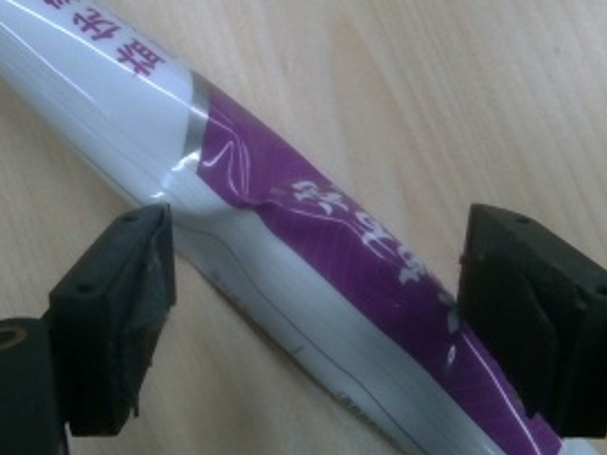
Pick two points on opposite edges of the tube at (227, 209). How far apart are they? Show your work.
Real span: about 3.5 cm
Edge pixels: (186, 254), (287, 146)
Span in pixels = sqrt((287 - 186)^2 + (254 - 146)^2) = 148 px
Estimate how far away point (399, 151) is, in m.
0.14
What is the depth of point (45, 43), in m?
0.09
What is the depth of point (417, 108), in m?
0.14
